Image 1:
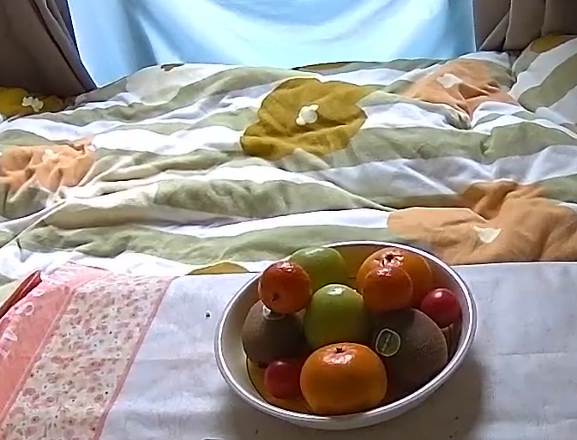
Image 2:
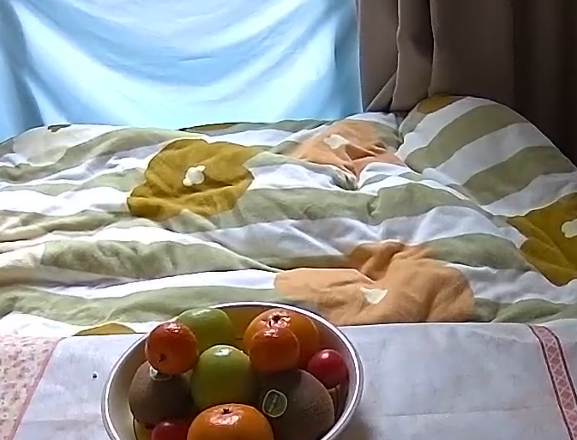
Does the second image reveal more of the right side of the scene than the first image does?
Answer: yes
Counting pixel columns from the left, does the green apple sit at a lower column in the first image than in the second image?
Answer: no
